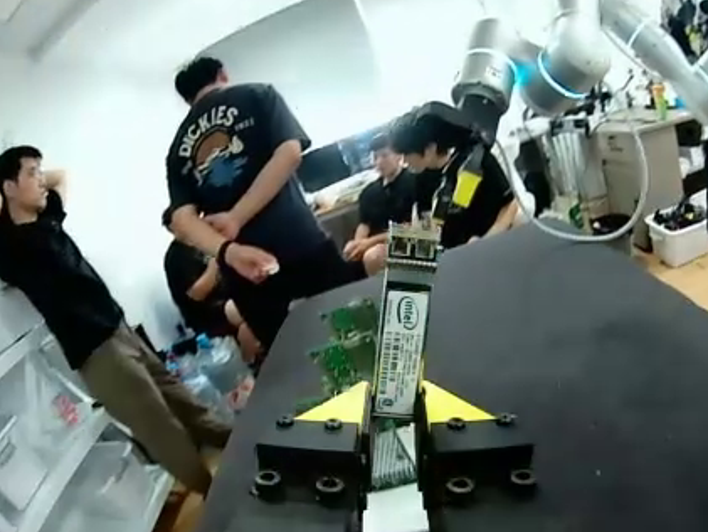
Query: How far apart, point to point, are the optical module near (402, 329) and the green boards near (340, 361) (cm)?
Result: About 21.9 cm
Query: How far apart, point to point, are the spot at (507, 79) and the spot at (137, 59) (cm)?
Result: About 350.3 cm
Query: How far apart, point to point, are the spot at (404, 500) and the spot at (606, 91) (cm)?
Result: About 240.5 cm
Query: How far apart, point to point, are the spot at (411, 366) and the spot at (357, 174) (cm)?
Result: About 307.4 cm
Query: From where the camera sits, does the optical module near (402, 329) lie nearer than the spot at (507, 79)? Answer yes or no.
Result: Yes
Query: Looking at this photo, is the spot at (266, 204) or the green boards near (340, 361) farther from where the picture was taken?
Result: The spot at (266, 204)
